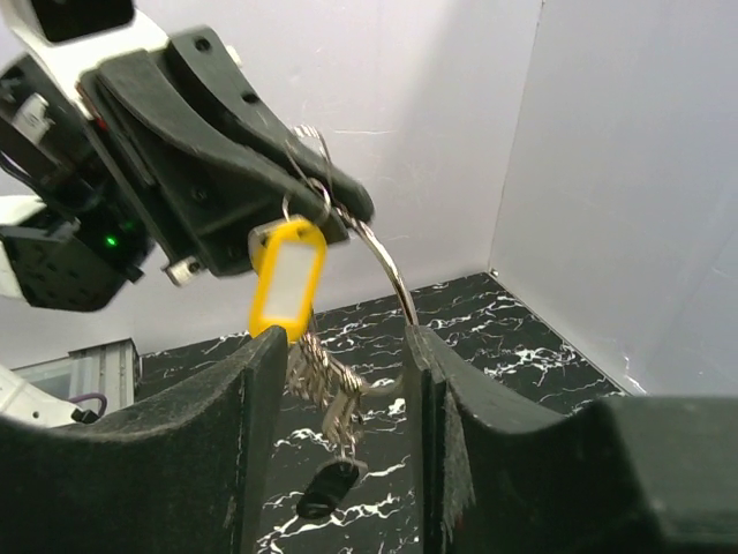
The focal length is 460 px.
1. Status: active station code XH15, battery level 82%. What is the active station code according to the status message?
The active station code is XH15.
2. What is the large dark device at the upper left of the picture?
It is another robot gripper.
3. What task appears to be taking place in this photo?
Two robot grippers appear to be handling a bunch of keys, possibly passing it from one to the other.
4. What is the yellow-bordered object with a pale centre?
A key tag
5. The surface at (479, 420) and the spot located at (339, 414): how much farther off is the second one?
139 millimeters.
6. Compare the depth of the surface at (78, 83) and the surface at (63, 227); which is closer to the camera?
The surface at (78, 83).
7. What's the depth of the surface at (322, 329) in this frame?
825 millimeters.
